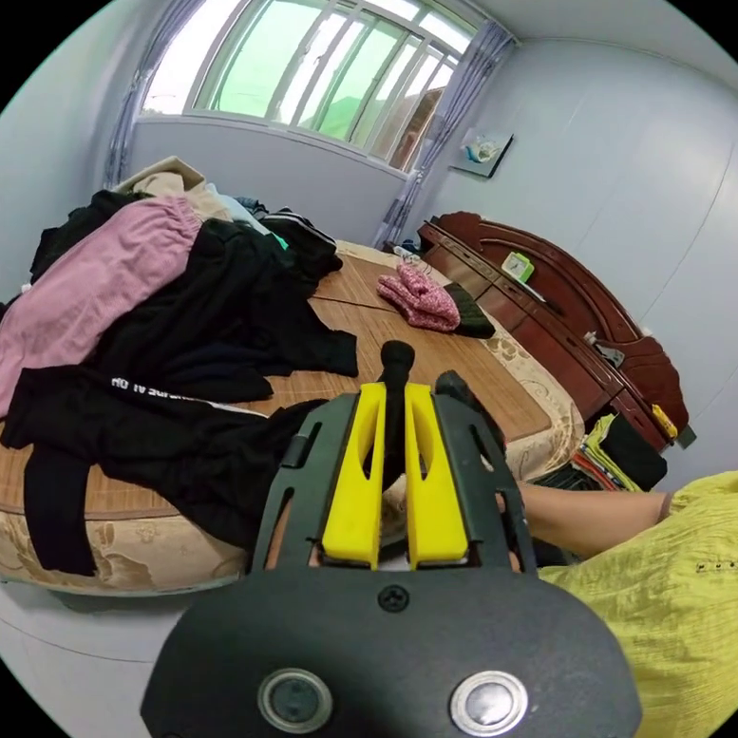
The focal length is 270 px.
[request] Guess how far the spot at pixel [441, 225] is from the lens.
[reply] 3.20 meters
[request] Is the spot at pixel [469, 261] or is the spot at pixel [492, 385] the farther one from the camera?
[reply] The spot at pixel [469, 261]
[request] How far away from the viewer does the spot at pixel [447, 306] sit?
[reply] 1.64 meters
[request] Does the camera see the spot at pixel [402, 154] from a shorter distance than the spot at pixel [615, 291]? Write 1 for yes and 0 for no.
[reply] 0
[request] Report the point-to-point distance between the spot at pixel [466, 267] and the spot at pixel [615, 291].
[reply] 1.48 meters
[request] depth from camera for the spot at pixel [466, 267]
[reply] 2.62 meters
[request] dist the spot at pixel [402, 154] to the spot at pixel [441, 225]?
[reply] 1.47 meters
